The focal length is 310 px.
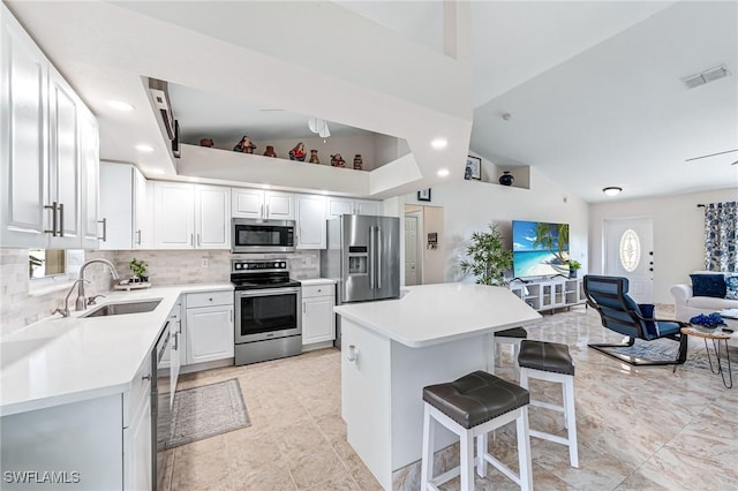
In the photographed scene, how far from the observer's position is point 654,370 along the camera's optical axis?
131 inches

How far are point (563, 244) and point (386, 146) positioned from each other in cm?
459

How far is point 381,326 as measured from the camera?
5.34ft

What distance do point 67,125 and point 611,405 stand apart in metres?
4.19

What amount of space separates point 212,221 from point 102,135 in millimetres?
1540

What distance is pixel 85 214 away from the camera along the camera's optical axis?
66.9 inches

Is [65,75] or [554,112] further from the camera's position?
[554,112]

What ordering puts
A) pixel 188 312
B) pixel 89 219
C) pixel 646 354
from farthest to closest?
pixel 646 354, pixel 188 312, pixel 89 219

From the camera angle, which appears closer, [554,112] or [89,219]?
[89,219]

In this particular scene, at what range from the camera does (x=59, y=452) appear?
1032 mm

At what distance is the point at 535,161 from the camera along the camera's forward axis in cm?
618

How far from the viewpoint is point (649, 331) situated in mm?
3527

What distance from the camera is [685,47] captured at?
3.18 meters

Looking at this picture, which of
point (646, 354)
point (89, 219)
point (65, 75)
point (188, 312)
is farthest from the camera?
point (646, 354)

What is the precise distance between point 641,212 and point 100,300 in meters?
9.56

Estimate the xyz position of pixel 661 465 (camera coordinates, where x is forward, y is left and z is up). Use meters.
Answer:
(1.92, -1.83, -1.37)

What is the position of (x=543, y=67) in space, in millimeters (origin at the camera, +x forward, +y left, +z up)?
(3568, -2031, 2071)

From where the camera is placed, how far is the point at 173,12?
112 centimetres

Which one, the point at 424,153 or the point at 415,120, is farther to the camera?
the point at 424,153

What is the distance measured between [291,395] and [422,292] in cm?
156

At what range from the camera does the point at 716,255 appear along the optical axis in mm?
5793

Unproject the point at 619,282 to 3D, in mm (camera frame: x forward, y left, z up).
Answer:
(3529, -2884, -431)

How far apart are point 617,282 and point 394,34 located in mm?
3657
